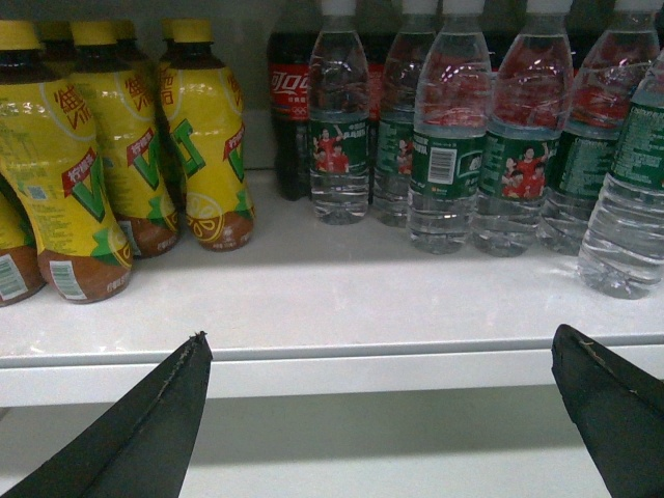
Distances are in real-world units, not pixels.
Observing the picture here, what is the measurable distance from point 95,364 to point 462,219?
326mm

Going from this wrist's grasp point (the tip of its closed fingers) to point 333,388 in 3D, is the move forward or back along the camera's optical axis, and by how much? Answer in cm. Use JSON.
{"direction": "forward", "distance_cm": 20.1}

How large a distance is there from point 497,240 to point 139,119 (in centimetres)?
33.7

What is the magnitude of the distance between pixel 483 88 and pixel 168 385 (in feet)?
1.133

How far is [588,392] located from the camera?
0.287 feet

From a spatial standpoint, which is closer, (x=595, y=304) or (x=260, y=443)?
(x=595, y=304)

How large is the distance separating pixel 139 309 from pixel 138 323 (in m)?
0.018

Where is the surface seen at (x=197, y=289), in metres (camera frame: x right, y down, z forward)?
(-0.126, 0.026, 0.362)

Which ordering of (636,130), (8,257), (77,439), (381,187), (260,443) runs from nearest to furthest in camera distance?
1. (77,439)
2. (636,130)
3. (8,257)
4. (381,187)
5. (260,443)

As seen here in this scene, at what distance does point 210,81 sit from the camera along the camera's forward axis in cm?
33.6

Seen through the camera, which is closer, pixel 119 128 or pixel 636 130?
pixel 636 130

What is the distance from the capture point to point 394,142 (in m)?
0.418

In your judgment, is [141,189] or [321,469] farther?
[321,469]

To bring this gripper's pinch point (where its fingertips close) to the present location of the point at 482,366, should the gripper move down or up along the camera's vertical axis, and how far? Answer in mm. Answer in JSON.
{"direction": "down", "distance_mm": 56}

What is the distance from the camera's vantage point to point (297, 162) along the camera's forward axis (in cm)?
48.9

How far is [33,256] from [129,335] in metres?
0.114

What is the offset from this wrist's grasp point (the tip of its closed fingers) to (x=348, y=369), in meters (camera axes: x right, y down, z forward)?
(-0.004, 0.056, 0.197)

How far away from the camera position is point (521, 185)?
0.363 meters

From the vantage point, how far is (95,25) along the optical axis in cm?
32.1

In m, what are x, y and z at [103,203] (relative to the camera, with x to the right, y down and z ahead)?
(-0.187, -0.044, 0.324)

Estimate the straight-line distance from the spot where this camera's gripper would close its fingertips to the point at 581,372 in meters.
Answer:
0.044

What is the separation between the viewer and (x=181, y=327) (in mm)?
319

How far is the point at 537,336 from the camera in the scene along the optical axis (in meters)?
0.309

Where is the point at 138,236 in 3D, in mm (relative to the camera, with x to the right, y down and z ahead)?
(-190, -23, 386)

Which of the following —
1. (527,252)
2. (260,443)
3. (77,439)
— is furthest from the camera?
(260,443)

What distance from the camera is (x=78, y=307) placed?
33.8cm

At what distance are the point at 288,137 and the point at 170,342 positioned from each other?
0.894ft
